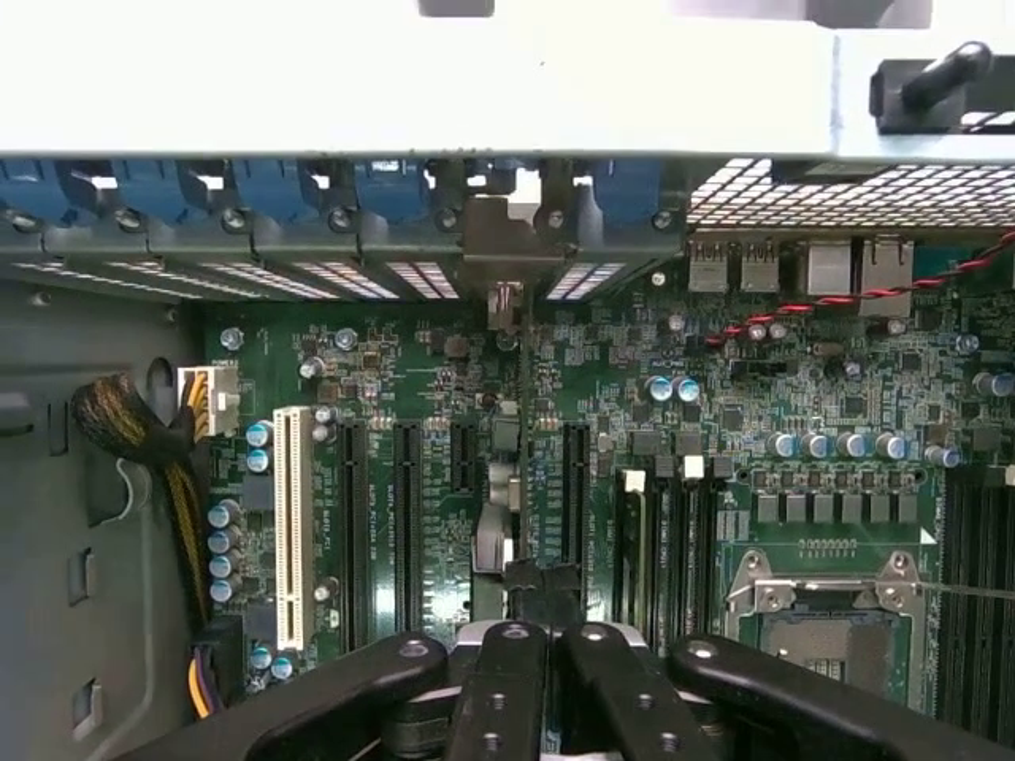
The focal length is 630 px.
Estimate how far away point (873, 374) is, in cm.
23.0
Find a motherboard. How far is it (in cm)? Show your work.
Position in the image: (746, 487)
Opposite edges: (212, 466), (949, 488)
Span in pixels = √((949 - 212)² + (488 - 466)²) = 737 px
Physical span ≈ 27.5 cm
Distance = focal length × physical span / span in pixels = 630 × 27.5 / 737 = 23.5 cm
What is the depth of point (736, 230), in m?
0.192
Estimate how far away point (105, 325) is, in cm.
18.1
